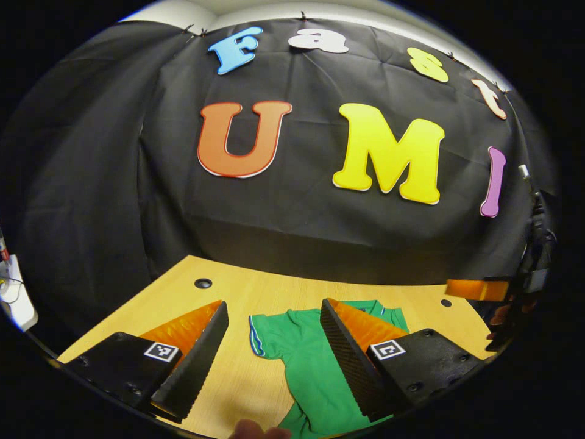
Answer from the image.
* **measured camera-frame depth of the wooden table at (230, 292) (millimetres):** 487
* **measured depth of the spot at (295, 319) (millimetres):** 415
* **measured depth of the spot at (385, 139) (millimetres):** 476
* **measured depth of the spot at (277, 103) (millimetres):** 503
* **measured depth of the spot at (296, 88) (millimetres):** 488
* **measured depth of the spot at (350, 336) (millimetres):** 88
